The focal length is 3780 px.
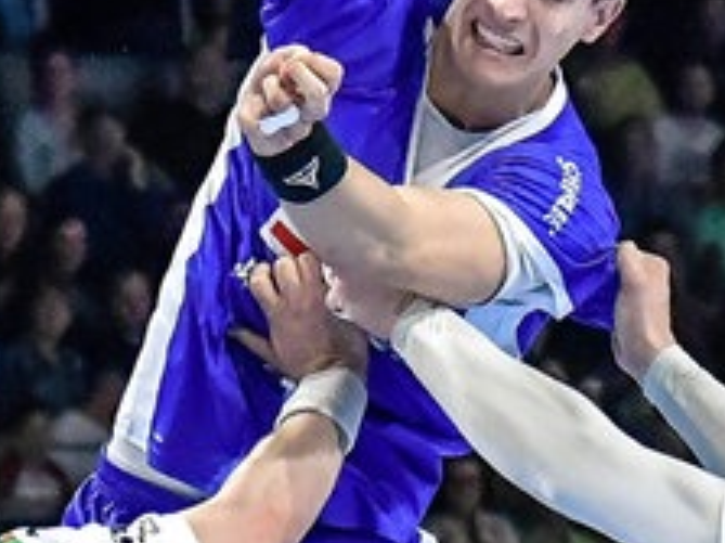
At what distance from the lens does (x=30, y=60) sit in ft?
48.4

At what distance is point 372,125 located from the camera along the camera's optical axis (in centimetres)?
613

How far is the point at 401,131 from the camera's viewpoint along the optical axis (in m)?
6.14

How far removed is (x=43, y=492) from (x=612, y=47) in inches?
159

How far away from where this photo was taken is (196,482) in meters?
6.29

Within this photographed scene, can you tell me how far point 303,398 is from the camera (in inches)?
231

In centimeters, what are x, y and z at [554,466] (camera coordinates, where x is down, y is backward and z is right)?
(29, -561, 28)

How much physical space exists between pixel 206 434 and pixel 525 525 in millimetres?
8039

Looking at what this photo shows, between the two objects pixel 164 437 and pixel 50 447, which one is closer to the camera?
pixel 164 437

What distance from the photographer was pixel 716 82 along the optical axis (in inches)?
646

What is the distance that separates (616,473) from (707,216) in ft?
33.4

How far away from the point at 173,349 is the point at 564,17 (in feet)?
2.87

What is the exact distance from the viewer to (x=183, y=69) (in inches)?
588

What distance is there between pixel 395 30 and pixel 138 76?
363 inches

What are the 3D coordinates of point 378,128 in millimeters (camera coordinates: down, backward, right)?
(-232, -6131, 26)

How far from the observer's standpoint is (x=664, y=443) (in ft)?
47.5

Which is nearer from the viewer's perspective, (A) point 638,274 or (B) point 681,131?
(A) point 638,274

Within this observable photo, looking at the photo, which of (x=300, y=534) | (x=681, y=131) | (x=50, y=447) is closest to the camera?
(x=300, y=534)

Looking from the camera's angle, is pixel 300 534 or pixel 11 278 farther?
pixel 11 278

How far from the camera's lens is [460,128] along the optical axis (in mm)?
6140

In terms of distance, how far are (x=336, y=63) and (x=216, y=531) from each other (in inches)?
29.8

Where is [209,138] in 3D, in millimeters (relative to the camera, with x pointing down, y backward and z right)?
(-518, -14675, -594)

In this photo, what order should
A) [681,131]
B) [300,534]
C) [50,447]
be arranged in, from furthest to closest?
[681,131], [50,447], [300,534]
